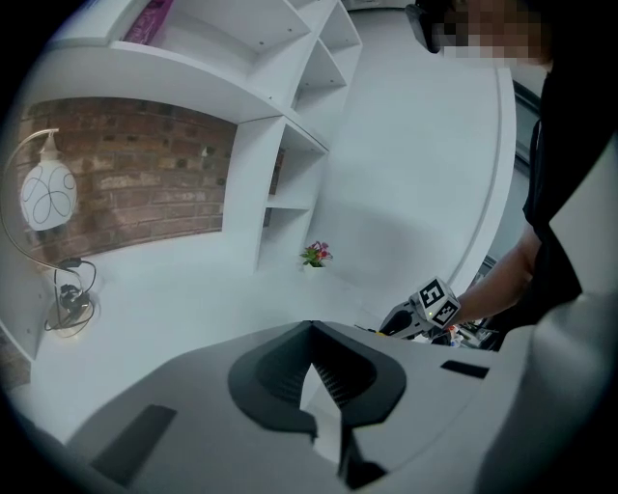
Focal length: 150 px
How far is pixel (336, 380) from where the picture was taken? roughly 2.9 inches
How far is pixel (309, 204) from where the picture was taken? roughly 25.1 inches
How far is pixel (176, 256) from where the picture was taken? roughly 16.4 inches
